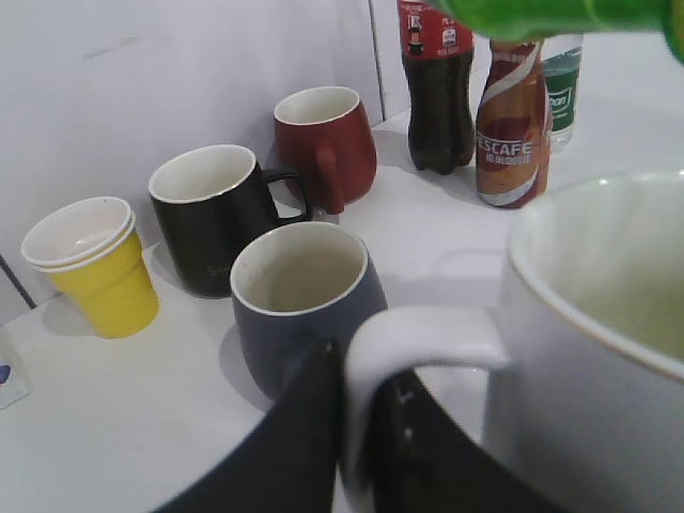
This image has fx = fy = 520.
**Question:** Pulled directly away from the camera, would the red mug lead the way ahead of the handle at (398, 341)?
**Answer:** yes

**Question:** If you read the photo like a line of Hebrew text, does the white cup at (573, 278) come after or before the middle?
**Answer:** before

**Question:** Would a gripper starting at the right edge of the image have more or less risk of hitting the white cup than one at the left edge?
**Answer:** more

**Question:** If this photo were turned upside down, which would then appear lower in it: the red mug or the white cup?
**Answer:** the red mug

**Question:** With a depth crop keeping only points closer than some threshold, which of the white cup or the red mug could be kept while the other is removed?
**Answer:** the white cup

